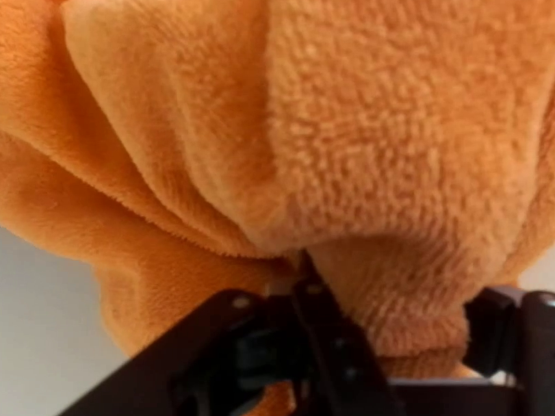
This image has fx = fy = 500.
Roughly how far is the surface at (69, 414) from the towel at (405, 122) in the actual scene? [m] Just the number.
0.078
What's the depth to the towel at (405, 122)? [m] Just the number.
0.093
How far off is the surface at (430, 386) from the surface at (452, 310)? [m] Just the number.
0.025
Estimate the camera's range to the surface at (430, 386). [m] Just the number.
0.096
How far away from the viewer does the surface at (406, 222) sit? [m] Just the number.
0.098
